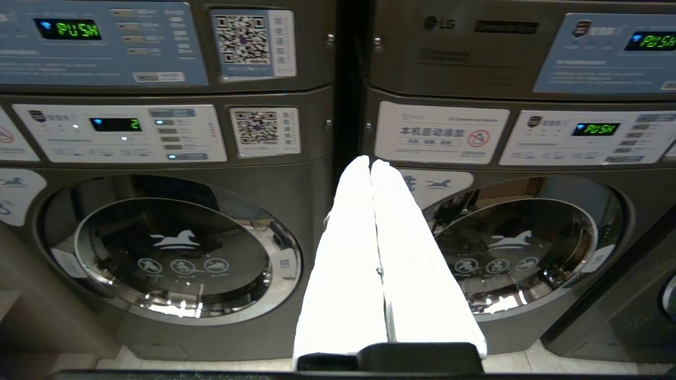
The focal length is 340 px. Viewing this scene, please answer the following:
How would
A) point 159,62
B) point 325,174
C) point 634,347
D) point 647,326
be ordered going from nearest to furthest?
point 159,62
point 325,174
point 647,326
point 634,347

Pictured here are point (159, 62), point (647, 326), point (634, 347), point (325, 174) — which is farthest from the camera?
point (634, 347)

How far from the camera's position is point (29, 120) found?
1.632ft

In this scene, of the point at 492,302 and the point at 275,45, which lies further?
the point at 492,302

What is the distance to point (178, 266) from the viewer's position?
785 mm

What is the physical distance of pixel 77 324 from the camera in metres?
0.98

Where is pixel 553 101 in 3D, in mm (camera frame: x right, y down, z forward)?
(313, -136, 503)

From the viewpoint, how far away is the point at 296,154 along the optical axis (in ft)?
1.89

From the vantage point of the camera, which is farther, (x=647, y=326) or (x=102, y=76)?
(x=647, y=326)

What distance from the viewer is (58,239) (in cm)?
70.5

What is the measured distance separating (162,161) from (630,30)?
67.9 cm

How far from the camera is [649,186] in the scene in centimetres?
64.2

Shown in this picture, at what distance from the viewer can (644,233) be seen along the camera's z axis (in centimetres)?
76.5

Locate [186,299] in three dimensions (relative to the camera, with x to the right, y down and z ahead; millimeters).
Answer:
(-391, 270, 879)

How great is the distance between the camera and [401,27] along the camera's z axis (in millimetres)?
436

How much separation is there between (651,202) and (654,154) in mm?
155

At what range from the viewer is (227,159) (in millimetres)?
565

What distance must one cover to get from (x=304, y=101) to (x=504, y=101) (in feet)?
0.95

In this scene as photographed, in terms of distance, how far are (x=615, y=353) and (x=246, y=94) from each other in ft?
4.59

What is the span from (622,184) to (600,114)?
200mm

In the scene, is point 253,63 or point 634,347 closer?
point 253,63

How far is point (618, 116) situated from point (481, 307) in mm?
592

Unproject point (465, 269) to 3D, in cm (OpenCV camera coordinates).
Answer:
(29.9, 17.9, 82.0)
